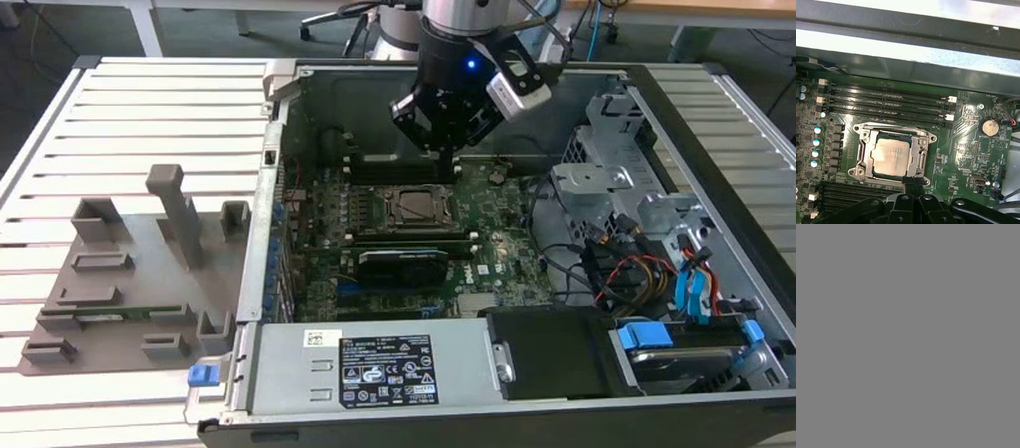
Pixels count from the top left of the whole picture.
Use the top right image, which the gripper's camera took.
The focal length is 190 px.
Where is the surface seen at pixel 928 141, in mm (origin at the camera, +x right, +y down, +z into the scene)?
(25, 36, 226)

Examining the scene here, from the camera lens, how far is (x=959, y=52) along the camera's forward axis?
7.6 cm

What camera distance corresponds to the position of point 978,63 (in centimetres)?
7.7

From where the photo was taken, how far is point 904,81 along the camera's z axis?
0.721ft

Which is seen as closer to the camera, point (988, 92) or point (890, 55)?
point (890, 55)

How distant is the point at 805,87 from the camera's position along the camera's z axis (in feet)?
0.704

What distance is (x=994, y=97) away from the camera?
229 millimetres

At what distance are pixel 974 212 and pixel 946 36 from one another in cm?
9.1

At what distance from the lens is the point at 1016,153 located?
0.818 feet

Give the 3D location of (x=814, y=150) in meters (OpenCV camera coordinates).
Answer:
(-0.114, 0.047, 0.220)

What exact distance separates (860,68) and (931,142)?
12.0cm

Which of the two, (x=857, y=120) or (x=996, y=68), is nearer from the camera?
(x=996, y=68)

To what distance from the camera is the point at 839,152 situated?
223 mm

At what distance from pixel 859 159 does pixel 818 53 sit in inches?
5.11

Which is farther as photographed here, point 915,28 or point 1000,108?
point 1000,108

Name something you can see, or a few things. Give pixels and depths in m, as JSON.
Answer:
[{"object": "socket", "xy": [893, 156], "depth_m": 0.222}, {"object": "motherboard", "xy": [963, 140], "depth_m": 0.232}]

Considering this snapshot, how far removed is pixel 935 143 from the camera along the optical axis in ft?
0.758

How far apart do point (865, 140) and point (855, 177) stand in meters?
0.049
